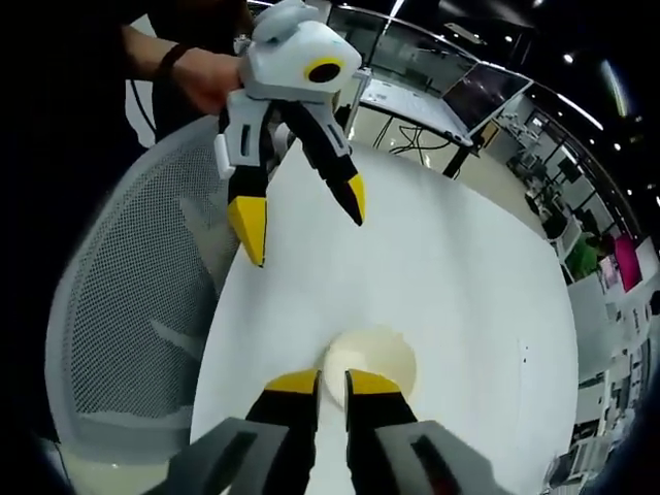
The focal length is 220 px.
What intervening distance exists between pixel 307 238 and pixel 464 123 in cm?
45.9

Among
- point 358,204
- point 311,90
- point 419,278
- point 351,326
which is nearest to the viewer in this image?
point 311,90

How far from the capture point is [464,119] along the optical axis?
14.19 inches

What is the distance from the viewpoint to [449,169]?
56.9 cm

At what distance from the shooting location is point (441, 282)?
344 millimetres

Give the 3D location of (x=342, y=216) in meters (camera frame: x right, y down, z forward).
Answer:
(0.021, -0.082, 0.363)

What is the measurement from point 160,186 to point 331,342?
0.282 m

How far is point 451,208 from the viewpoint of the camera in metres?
0.459

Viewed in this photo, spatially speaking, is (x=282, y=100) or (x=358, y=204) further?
(x=358, y=204)

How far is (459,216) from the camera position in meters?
0.455

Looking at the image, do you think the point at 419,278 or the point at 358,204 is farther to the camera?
the point at 419,278

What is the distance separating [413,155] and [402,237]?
2124mm

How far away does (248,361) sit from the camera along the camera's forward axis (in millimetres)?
225

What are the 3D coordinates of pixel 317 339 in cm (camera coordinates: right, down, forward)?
(-1.7, 9.4, 25.7)

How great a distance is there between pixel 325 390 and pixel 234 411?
11.4 cm

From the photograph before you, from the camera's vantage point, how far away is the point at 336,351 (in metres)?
0.249

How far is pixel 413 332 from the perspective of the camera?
28.8 cm

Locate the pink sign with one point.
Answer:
[626,262]
